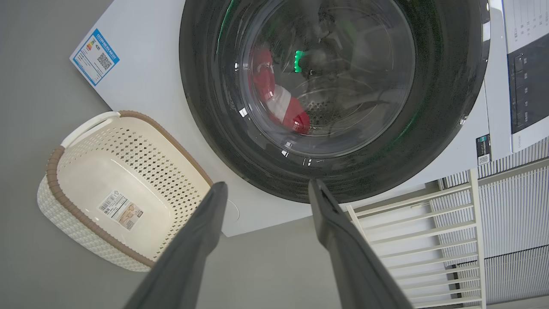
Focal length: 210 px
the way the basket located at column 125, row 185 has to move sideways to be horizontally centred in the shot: right.
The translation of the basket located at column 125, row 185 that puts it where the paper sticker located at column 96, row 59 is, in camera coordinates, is 3.2 centimeters left, 26.1 centimeters up and 4.7 centimeters back.
